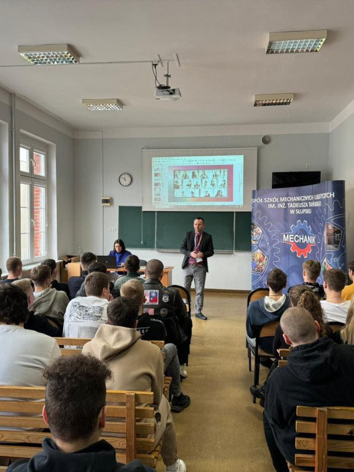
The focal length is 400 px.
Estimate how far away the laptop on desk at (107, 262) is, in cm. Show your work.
Edges: (97, 260), (116, 260)
Real size ≈ 32.0 cm
Apparent size = 116 - 97 = 19 px
Depth = focal length * real size / apparent size = 400 * 32.0 / 19 = 673.7 cm
